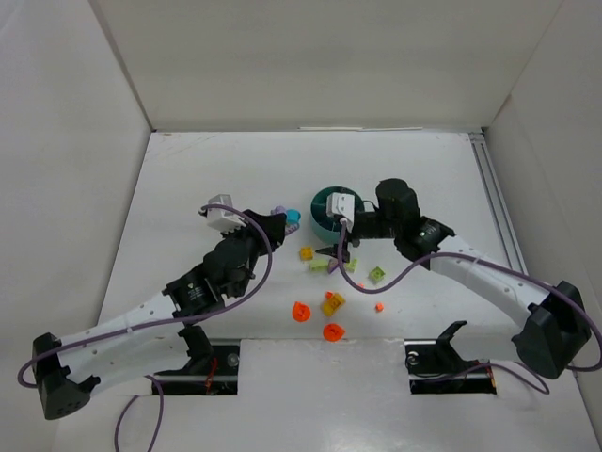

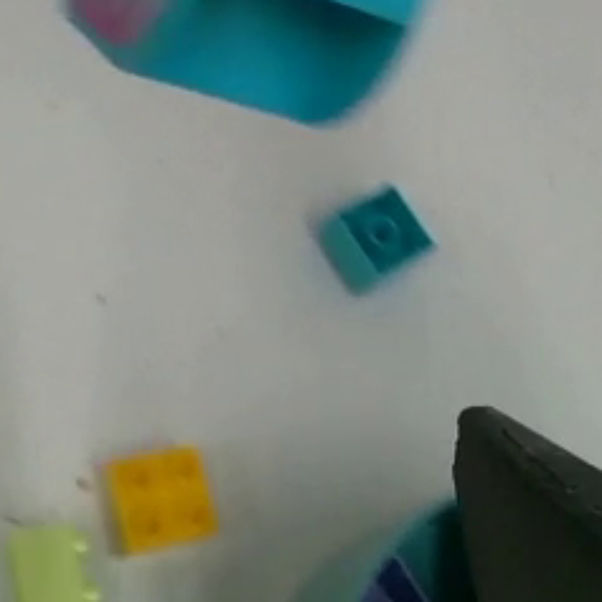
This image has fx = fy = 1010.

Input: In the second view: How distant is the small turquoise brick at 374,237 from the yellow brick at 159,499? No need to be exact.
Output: Roughly 14 cm
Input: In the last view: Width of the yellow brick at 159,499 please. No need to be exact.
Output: Roughly 3 cm
